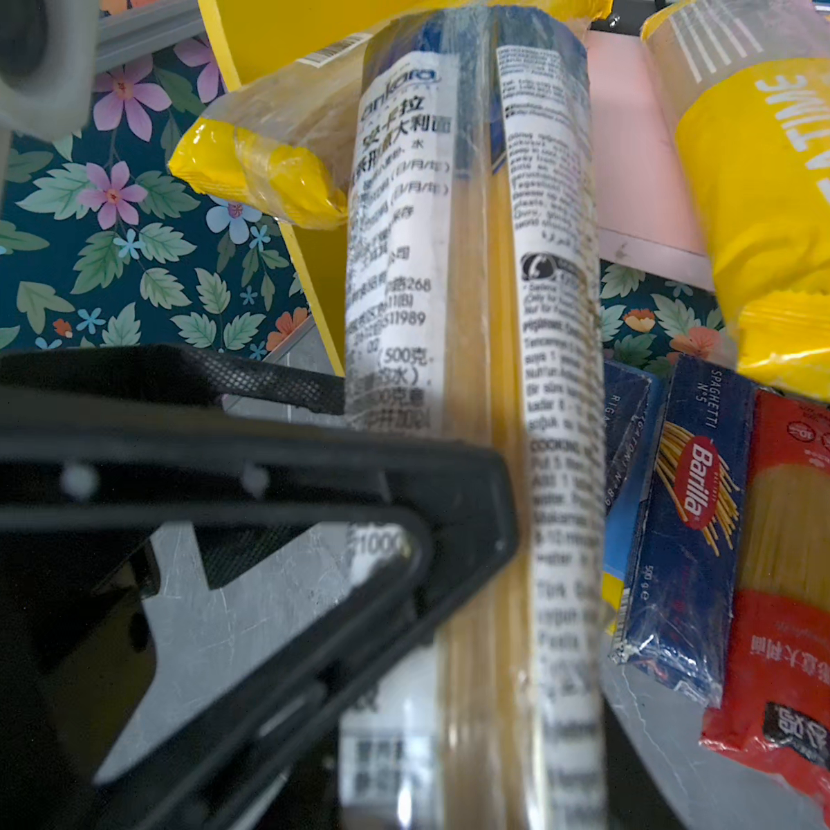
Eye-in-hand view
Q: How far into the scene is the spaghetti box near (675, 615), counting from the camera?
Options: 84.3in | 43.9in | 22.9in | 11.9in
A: 11.9in
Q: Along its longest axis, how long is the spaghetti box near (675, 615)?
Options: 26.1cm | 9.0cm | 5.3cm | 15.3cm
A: 26.1cm
